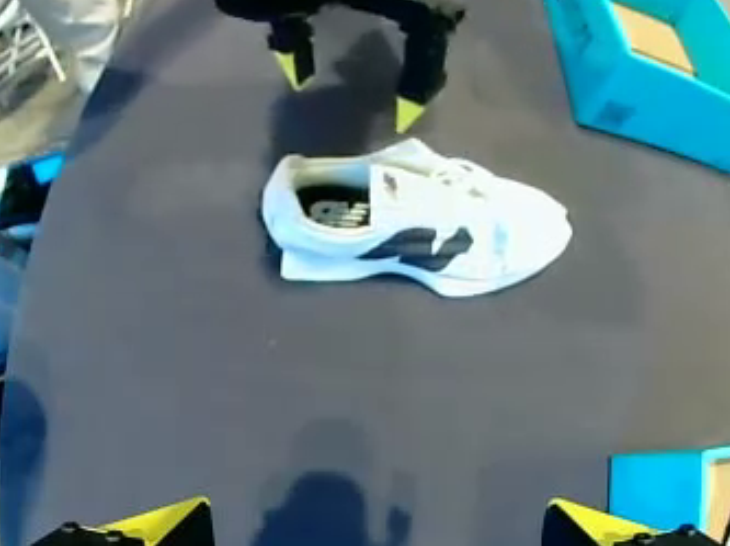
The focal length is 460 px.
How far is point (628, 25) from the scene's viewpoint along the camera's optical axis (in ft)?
2.107

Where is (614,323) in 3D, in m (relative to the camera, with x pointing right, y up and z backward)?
(0.268, -0.047, -0.442)

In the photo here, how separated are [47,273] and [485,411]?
1.597ft

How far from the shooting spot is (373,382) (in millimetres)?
407

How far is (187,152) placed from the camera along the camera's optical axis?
486 mm

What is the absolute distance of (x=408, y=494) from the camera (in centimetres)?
37.2

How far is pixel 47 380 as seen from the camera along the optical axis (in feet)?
1.268

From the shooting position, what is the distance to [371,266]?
427 mm

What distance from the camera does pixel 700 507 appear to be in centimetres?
24.6

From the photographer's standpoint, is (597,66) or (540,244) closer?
(540,244)

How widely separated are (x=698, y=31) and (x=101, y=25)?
1.316 metres

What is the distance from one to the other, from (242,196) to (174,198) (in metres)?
0.077

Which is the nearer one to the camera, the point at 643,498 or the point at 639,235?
the point at 643,498

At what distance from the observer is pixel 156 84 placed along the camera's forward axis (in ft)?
1.721

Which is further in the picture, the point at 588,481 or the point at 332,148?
the point at 332,148

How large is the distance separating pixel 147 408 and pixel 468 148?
1.424 ft

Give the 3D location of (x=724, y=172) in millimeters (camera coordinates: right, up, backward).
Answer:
(549, 181, -545)

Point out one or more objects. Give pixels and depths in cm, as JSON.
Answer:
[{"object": "empty teal shoebox", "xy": [658, 73], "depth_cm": 41.8}, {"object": "shoe", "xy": [406, 220], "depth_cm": 36.5}]
